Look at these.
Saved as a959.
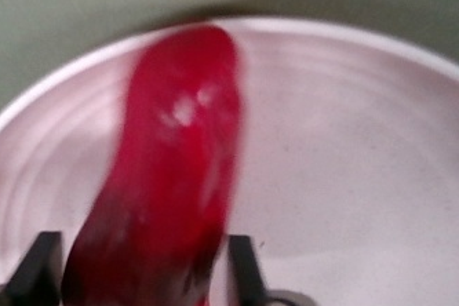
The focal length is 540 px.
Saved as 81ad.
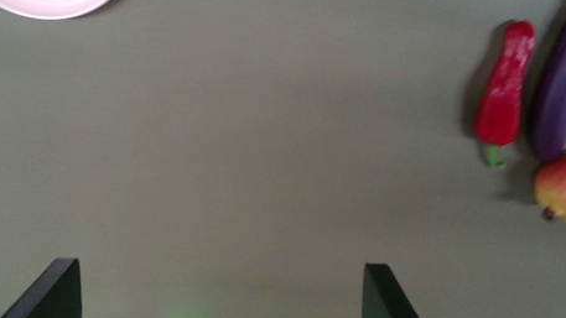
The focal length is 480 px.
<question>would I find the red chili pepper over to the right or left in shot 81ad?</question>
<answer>Right</answer>
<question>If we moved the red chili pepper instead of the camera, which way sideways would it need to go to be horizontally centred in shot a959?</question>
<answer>Right</answer>
